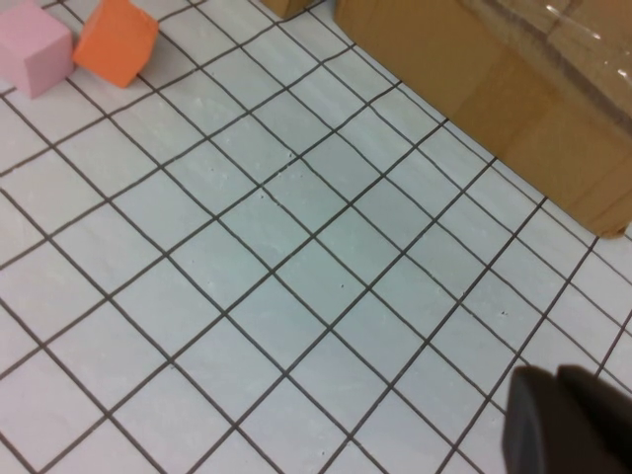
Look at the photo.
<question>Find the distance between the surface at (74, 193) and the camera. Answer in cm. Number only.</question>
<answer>34.4</answer>
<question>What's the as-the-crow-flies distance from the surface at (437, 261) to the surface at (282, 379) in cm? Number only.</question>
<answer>13.7</answer>
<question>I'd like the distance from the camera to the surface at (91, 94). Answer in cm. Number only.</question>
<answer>38.1</answer>
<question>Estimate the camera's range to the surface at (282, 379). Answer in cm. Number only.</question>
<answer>32.6</answer>
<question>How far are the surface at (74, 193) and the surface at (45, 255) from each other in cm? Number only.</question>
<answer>4.2</answer>
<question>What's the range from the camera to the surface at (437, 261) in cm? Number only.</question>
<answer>39.6</answer>
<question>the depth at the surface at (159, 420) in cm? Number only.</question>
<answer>29.8</answer>
